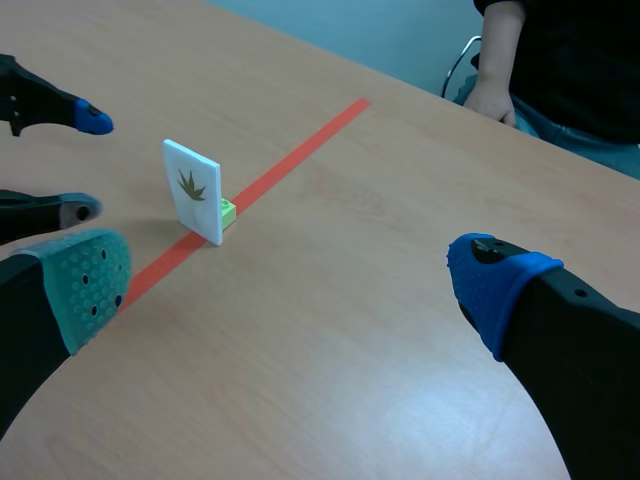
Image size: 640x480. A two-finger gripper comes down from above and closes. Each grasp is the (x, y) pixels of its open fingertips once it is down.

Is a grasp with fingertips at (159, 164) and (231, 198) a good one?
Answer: Yes

